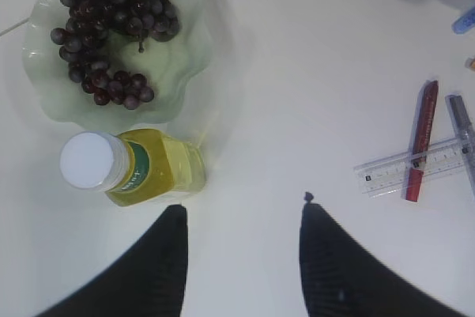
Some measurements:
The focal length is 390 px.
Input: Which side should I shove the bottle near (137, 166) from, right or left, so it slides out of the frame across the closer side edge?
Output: right
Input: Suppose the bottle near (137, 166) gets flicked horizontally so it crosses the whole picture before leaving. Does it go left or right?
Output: right
